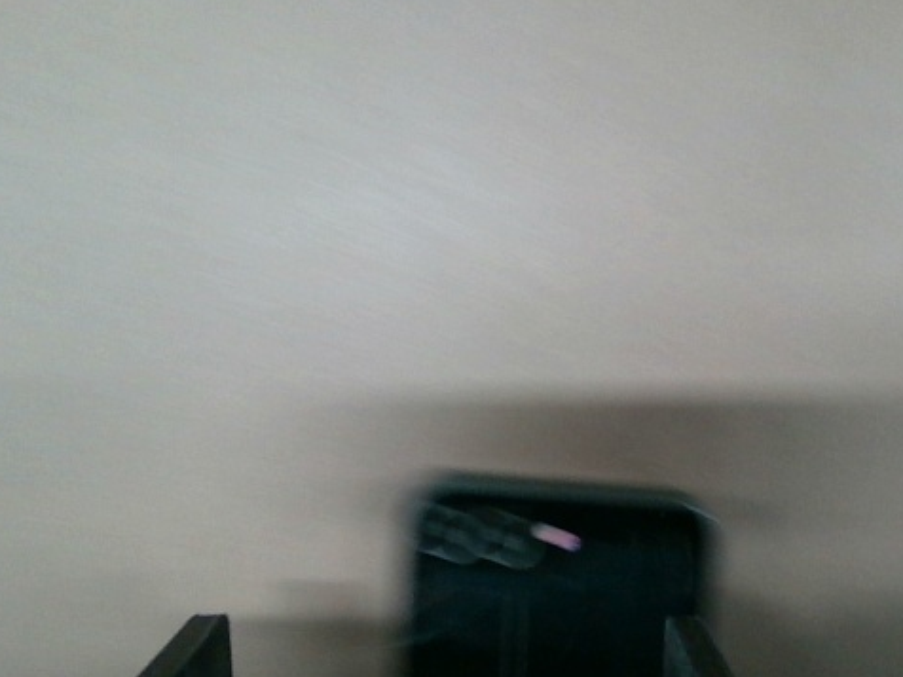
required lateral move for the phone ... right
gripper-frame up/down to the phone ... up by 0.9 cm
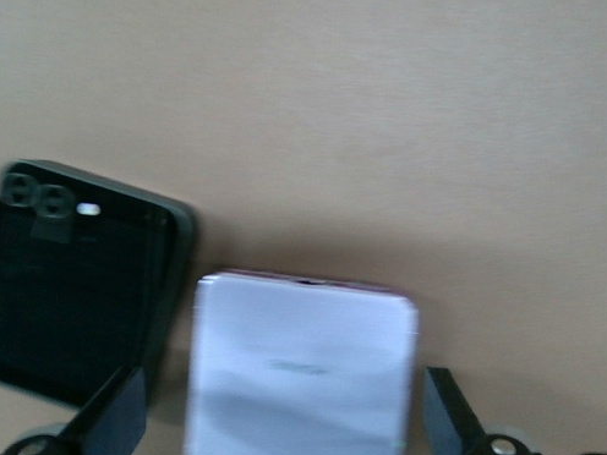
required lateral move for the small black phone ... left
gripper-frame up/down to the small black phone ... up by 4.2 cm
